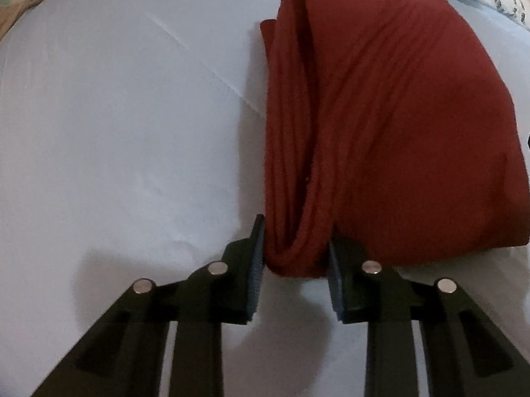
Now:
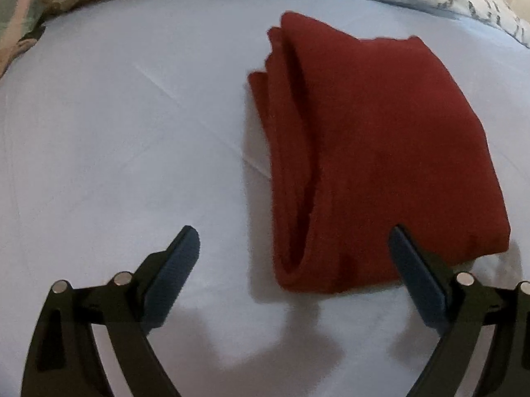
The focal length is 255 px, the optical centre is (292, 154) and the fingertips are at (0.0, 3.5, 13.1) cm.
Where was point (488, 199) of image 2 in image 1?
[510, 180]
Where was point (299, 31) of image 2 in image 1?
out of view
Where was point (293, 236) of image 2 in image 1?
[289, 209]
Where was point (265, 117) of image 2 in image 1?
[271, 64]
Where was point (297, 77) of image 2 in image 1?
[304, 22]
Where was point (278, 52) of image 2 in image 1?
out of view
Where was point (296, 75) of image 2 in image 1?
[303, 19]
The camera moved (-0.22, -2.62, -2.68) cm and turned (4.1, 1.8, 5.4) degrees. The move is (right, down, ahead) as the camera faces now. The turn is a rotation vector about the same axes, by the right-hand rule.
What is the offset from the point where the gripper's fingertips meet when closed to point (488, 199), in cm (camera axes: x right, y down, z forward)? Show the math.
Match in image 1: (510, 180)
Lens distortion: too large to triangulate
Depth: about 16.0 cm
Right of the camera: about 16.1 cm
Down from the camera: about 3.7 cm
From the fingertips = (right, down, depth) - fingertips = (16.1, 3.7, 16.0) - (0.0, 3.5, 13.1) = (16.1, 0.2, 2.9) cm
If I closed now, would that point be between the fingertips? no
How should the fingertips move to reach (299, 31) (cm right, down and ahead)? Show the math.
Match in image 1: out of view, so can't triangulate
Depth: about 20.3 cm
Right of the camera: about 0.6 cm
Down from the camera: about -10.8 cm
From the fingertips = (right, down, depth) - fingertips = (0.6, -10.8, 20.3) - (0.0, 3.5, 13.1) = (0.6, -14.3, 7.2) cm
If I closed now, would that point be between the fingertips? no
